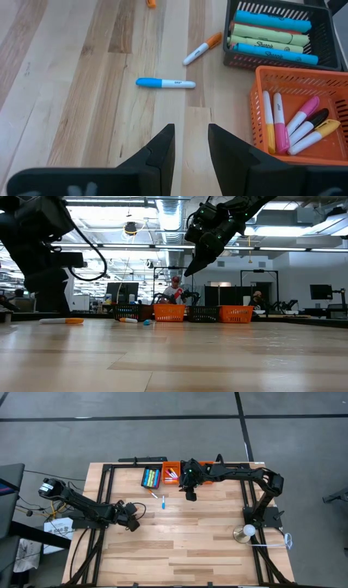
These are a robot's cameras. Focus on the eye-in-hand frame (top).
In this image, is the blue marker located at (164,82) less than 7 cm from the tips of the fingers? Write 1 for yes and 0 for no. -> 0
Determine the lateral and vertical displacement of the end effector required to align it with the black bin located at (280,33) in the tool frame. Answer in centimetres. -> right 16 cm, up 6 cm
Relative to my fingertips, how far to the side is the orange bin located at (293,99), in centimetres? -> right 17 cm
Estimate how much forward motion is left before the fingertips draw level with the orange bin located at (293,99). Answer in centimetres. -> 15 cm
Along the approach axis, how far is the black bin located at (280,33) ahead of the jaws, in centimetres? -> 20 cm
